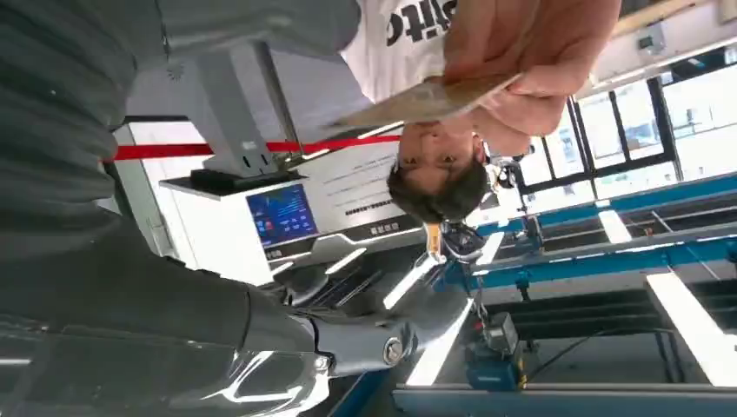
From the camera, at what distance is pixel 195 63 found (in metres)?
1.316

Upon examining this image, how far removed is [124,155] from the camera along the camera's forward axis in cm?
114.2
